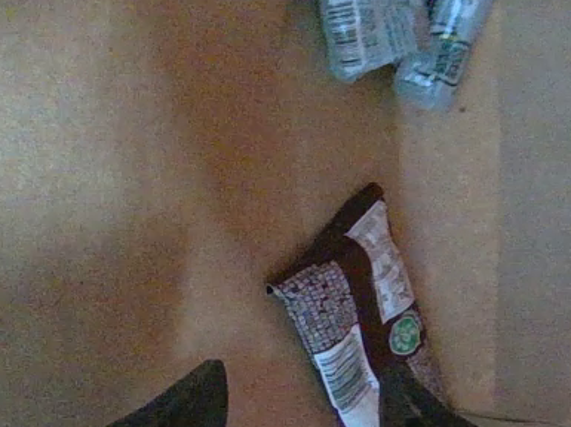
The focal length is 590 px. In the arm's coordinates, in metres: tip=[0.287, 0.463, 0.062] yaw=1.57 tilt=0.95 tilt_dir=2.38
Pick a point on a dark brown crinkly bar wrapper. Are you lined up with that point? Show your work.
Dark brown crinkly bar wrapper: pixel (346, 292)
Where the gripper would land if it went straight down: (205, 326)
Gap right in the image ~ 0.050 m
Gap up in the image ~ 0.005 m
Image right, in the arm's axes = (cos(yaw), sin(yaw)) = (cos(1.57), sin(1.57)) = (0.001, 1.000)
Image up, in the arm's axes = (-sin(yaw), cos(yaw)) = (-1.000, 0.001)
Move = gap right * image right + gap up * image up = 0.050 * (0.001, 1.000) + 0.005 * (-1.000, 0.001) = (-0.005, 0.050) m
New position = tip + move = (0.287, 0.463) + (-0.005, 0.050) = (0.282, 0.513) m
Length of the move = sqrt((-0.005)**2 + 0.050**2) = 0.050 m
Lined up (within 0.02 m)? 0.050 >= 0.02, so no
